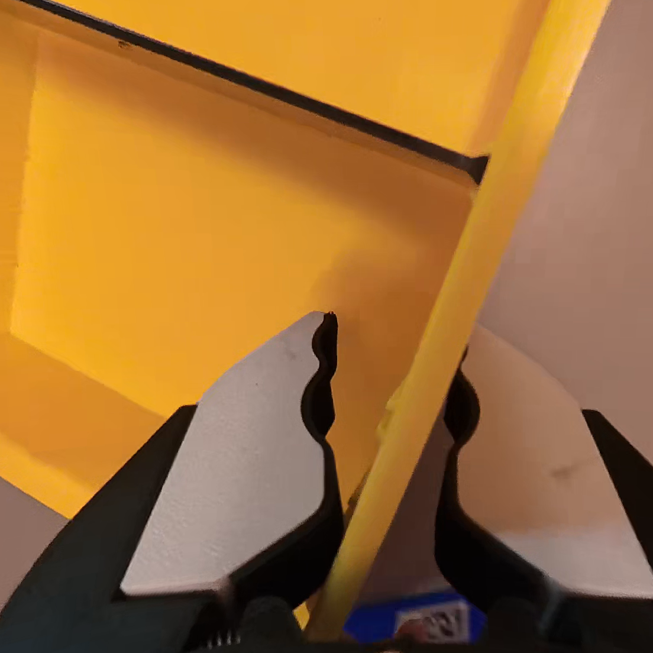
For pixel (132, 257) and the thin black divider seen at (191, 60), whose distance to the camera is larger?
Pixel (132, 257).
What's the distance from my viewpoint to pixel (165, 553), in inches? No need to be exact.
Roughly 3 in.
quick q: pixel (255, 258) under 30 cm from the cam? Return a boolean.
True
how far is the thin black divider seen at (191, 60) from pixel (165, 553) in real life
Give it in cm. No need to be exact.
Roughly 11 cm.
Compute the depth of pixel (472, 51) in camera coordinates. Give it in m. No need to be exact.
Roughly 0.13 m.
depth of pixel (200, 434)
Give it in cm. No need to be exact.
Roughly 9 cm.
